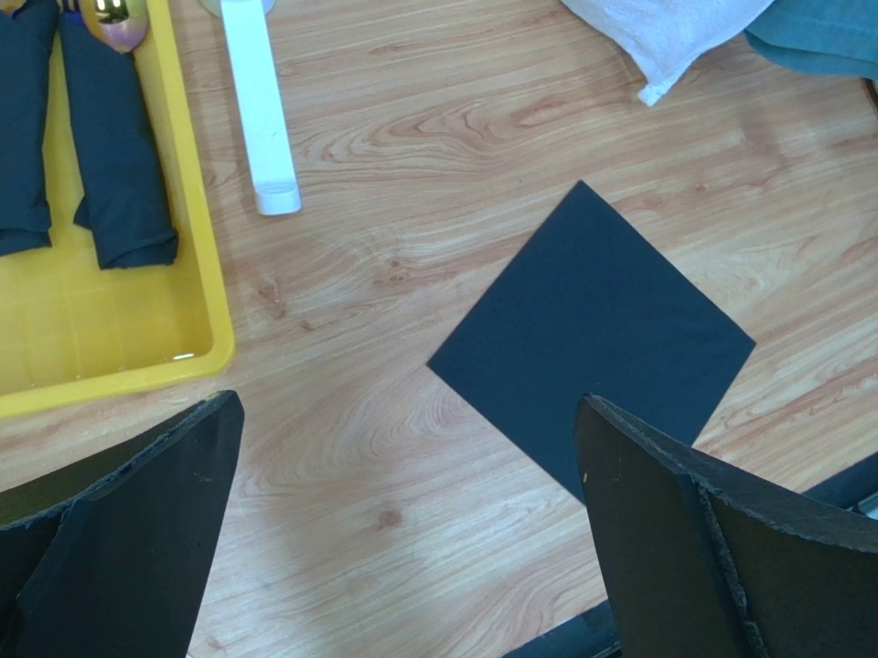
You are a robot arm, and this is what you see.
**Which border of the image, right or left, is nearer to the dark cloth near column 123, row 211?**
Left.

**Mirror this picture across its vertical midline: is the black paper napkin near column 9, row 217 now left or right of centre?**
Right.

